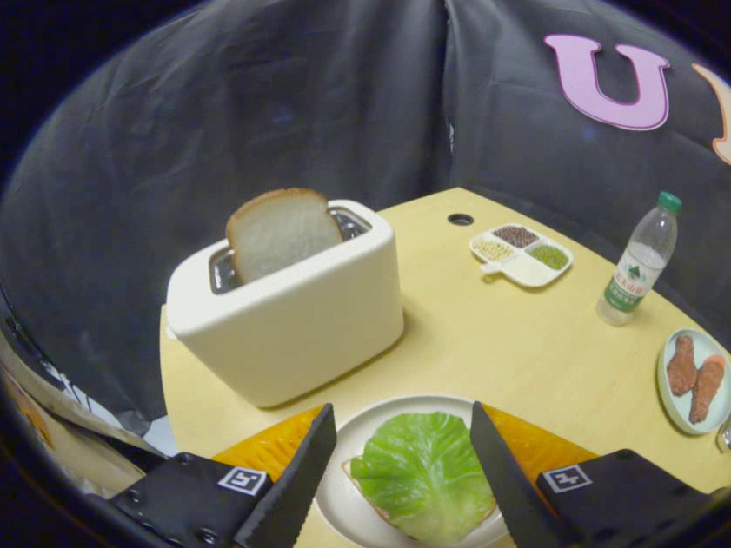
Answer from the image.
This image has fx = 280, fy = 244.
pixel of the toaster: (287, 315)
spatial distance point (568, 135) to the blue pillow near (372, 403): Can't see any blue pillow
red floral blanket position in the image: Not in this picture
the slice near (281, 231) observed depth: 0.211 meters
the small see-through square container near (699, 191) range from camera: Not in this picture
